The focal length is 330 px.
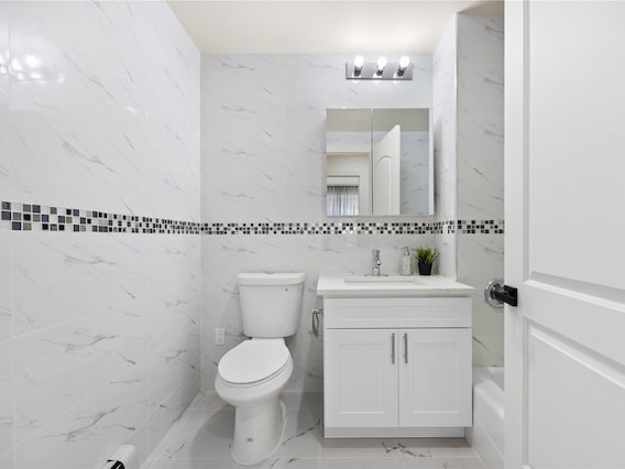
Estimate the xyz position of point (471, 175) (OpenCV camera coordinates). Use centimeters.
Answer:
(97, -36, 200)

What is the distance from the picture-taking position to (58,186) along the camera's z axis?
1.14 meters

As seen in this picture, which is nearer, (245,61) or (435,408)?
(435,408)

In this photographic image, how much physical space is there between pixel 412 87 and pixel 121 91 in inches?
71.8

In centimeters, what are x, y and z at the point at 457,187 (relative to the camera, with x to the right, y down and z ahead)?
(89, -29, 201)

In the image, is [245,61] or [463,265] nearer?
[463,265]

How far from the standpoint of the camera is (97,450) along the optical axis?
4.24 feet

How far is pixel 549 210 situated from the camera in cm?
75

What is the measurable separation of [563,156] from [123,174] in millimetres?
1579

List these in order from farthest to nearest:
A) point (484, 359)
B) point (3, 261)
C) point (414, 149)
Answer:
point (414, 149) → point (484, 359) → point (3, 261)

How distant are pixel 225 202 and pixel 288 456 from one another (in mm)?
1610

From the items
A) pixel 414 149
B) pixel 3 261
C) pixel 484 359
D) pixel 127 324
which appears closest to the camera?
pixel 3 261

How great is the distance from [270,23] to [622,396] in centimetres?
230

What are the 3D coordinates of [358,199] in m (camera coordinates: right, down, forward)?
(0.32, -0.24, 2.33)

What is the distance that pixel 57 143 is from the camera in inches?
44.5

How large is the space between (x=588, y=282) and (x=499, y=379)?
1.45 m

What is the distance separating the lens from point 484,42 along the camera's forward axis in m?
2.00

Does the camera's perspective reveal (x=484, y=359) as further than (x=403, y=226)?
No

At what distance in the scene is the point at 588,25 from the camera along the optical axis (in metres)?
0.63

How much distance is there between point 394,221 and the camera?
236 cm

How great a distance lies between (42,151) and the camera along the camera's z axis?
107 centimetres

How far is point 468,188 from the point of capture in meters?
2.01

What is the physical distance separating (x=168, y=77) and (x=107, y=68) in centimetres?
58
